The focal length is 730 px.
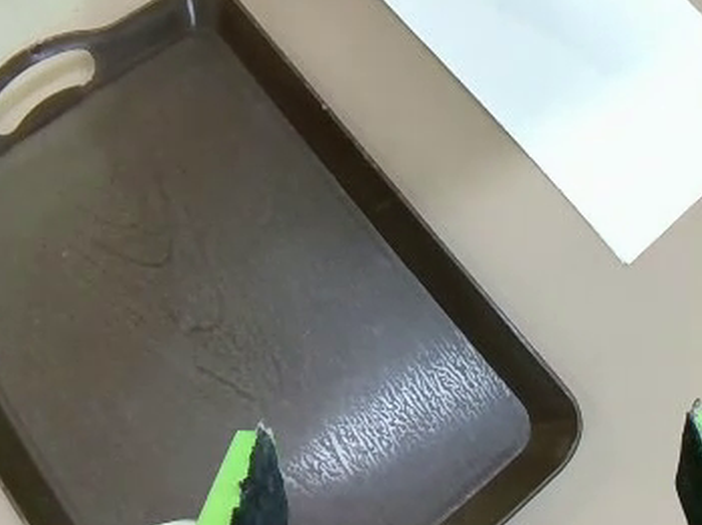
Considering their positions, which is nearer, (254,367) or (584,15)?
(254,367)

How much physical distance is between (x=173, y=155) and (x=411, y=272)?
0.167 m

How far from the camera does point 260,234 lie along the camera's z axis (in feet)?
1.439

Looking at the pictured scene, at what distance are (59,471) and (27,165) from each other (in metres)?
0.195

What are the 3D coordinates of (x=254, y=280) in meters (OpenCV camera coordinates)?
(-0.058, 0.011, 0.430)

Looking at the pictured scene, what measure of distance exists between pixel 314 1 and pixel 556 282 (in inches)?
10.25

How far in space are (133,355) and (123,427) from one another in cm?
4.3

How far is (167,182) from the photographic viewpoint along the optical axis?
0.446 m

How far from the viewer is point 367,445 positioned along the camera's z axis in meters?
0.403

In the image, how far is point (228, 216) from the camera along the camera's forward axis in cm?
44.2

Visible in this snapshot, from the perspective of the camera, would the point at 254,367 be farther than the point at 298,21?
No

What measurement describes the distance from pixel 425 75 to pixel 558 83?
0.313 ft

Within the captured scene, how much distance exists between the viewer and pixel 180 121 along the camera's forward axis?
459mm

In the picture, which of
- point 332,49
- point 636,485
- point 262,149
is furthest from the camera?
point 332,49

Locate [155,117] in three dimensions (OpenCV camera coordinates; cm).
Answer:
(-13.0, -9.2, 46.0)

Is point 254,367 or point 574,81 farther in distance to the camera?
point 574,81

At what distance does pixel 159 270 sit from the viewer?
429 millimetres

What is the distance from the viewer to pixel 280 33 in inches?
19.22

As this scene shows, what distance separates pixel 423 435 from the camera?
0.406 m

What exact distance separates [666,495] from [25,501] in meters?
0.377

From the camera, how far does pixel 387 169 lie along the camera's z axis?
460 millimetres

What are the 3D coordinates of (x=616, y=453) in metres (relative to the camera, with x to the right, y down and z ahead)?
(0.157, 0.118, 0.409)

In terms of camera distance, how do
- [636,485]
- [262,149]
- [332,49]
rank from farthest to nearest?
[332,49]
[262,149]
[636,485]
